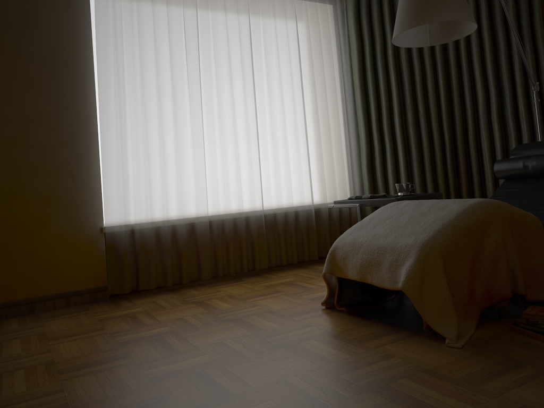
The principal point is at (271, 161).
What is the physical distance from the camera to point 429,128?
3.96 m

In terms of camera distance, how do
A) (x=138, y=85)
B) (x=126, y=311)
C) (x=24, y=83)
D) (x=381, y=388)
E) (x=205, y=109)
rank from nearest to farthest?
(x=381, y=388) < (x=126, y=311) < (x=24, y=83) < (x=138, y=85) < (x=205, y=109)

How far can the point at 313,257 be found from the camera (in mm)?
3767

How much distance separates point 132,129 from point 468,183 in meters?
2.69

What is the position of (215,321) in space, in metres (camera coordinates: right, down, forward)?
(-0.28, 0.80, 2.34)

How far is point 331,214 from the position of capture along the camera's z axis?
12.9 ft

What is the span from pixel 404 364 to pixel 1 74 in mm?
2758

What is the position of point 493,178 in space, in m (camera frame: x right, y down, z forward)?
(1.79, 0.14, 3.79)

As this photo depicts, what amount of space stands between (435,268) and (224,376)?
0.90 meters

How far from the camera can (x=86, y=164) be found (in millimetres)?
3075

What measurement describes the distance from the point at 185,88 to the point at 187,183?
681mm

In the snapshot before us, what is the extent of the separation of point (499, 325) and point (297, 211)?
2.01 m

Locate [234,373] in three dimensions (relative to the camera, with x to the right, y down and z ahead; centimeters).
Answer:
(-13, 74, 165)

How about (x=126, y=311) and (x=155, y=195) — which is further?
(x=155, y=195)

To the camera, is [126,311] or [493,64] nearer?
[126,311]

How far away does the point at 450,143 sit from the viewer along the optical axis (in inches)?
152

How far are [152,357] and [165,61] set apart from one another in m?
2.10

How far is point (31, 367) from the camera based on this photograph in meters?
1.89

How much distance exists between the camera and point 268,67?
3.72 m

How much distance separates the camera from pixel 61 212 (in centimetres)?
298

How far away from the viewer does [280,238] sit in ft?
11.9

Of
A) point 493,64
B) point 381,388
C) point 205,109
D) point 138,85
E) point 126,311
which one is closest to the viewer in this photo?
point 381,388

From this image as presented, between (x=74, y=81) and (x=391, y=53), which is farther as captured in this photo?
(x=391, y=53)
